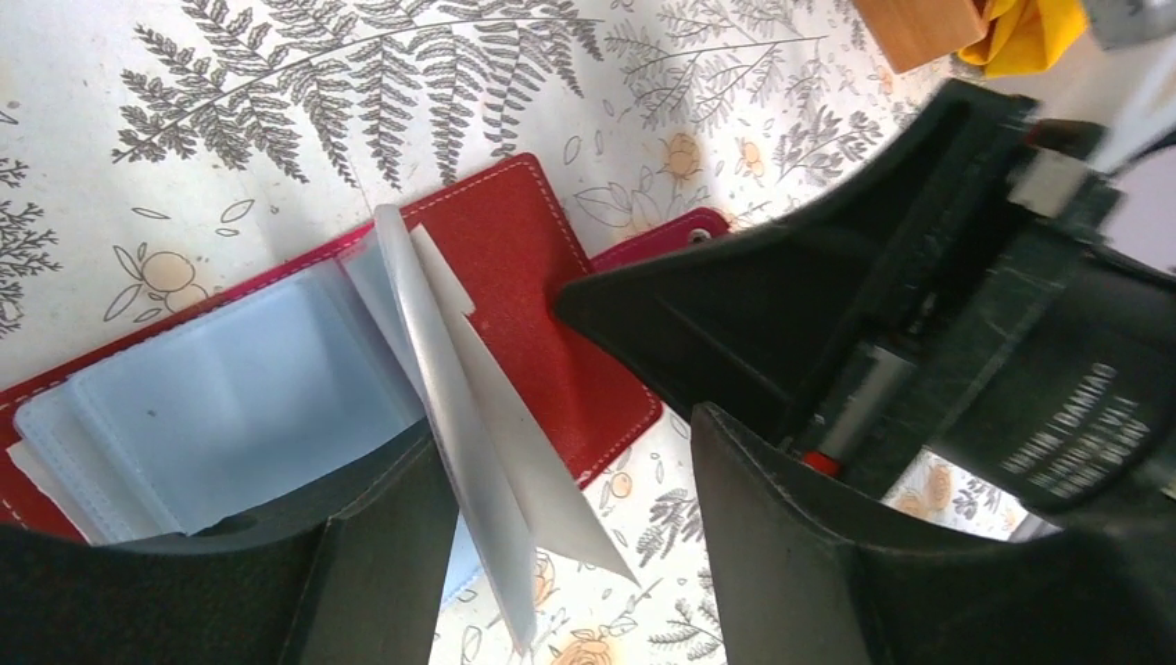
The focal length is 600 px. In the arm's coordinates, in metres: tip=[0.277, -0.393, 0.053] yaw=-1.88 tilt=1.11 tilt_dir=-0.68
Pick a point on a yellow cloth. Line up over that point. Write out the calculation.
Yellow cloth: at (1031, 51)
Going straight down, the gripper lands at: (495, 412)
Error right in the image ≈ 0.354 m
Error up in the image ≈ 0.231 m
Image right, in the arm's axes = (cos(yaw), sin(yaw)) = (cos(-1.88), sin(-1.88)) = (-0.304, -0.953)
Image up, in the arm's axes = (-sin(yaw), cos(yaw)) = (0.953, -0.304)
Move = error right · image right + error up · image up = 0.354 · (-0.304, -0.953) + 0.231 · (0.953, -0.304) = (0.113, -0.408) m
Goal = tip + move = (0.277, -0.393) + (0.113, -0.408) = (0.390, -0.801) m
Length of the move = √(0.113² + (-0.408)²) = 0.423 m
Lined up to begin with (within 0.02 m)? 0.423 ≥ 0.02, so no
